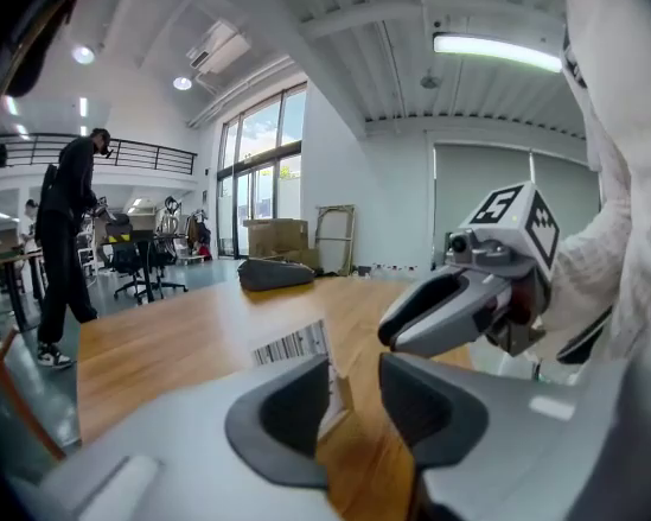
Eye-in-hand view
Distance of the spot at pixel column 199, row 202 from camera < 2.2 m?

no

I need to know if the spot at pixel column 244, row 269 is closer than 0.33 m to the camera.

no

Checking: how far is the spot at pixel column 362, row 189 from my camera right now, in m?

2.83 m

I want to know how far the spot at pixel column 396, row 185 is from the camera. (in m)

2.58 m

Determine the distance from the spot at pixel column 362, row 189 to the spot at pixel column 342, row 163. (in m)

0.62 m

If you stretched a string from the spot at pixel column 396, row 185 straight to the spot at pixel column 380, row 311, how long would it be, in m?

2.63 m

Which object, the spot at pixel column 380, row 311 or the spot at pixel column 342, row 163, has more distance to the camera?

the spot at pixel column 342, row 163

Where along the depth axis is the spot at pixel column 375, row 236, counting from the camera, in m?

2.84 m

